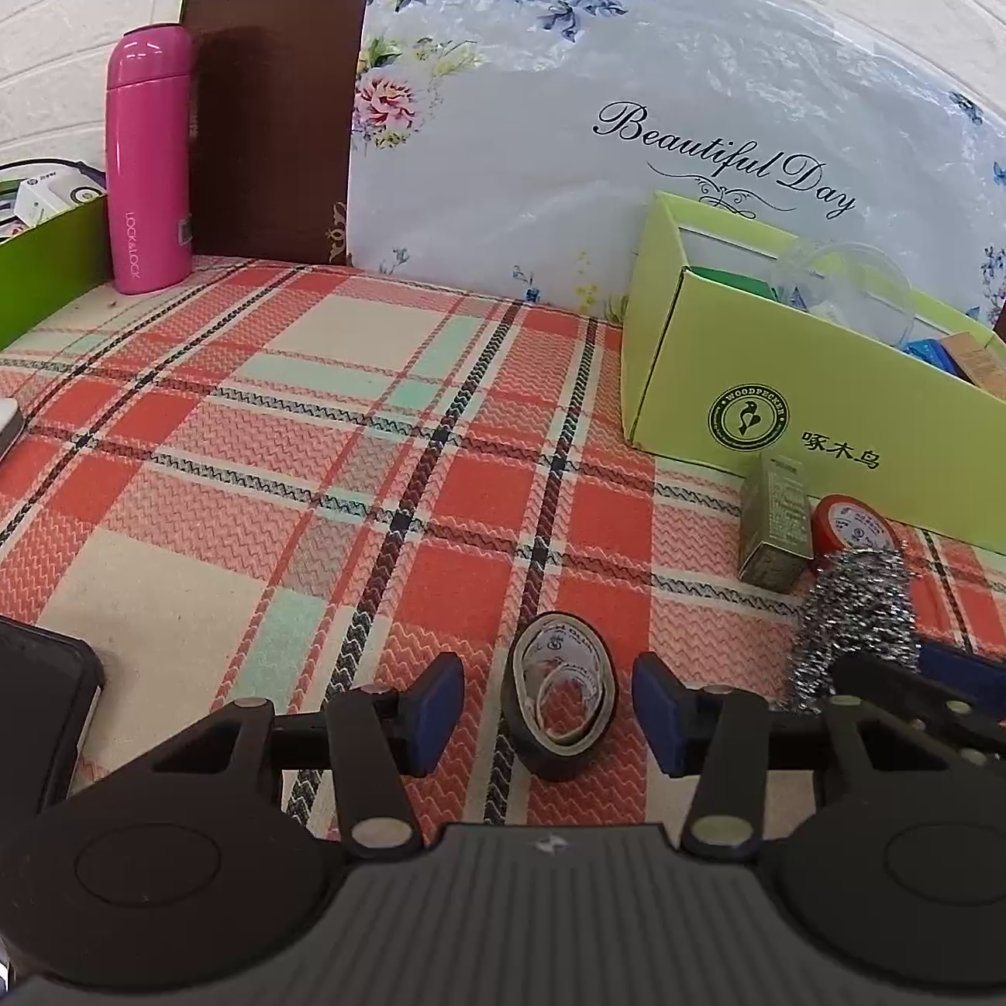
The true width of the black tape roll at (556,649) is 3.1cm.
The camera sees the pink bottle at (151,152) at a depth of 24.8cm.
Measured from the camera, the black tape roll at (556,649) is 15.8cm away.
